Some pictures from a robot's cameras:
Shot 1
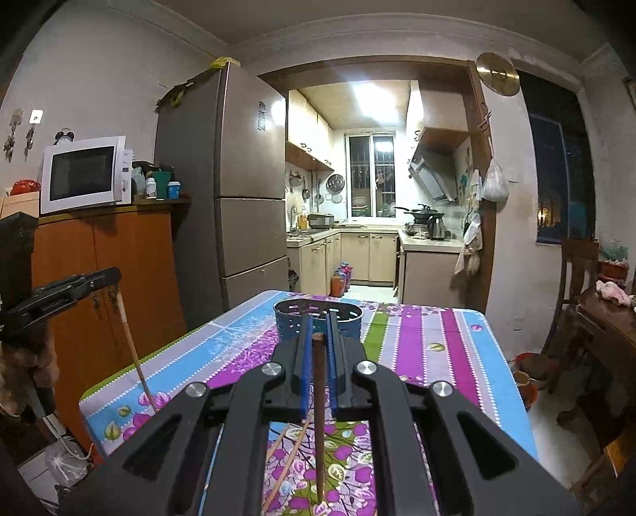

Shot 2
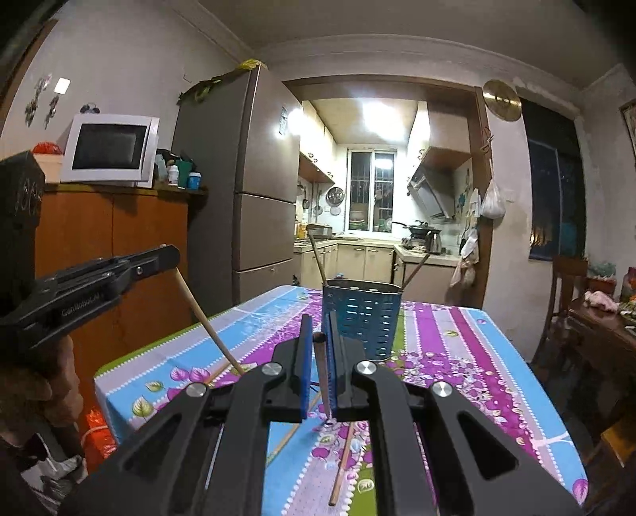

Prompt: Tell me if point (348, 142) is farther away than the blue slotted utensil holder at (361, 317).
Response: yes

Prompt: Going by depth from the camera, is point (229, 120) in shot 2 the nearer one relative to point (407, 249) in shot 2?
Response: yes

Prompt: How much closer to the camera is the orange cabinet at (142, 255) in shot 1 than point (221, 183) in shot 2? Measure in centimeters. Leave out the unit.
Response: 21.2

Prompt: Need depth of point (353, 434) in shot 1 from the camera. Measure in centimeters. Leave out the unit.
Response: 28.9

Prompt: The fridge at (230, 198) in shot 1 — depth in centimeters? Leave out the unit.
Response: 101.7

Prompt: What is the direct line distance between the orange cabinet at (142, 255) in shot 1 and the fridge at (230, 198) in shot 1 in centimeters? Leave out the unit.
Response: 47.5

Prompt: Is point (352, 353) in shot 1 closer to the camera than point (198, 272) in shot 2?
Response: yes

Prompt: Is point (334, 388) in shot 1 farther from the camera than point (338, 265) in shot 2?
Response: no

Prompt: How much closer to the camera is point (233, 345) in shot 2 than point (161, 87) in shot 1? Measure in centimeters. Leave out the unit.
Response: 53.8

